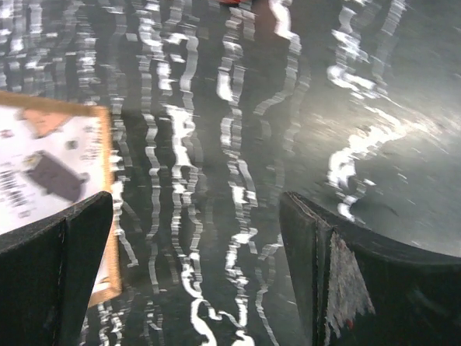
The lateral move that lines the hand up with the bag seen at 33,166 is 15 centimeters left.
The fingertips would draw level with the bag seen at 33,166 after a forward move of 9 centimeters.
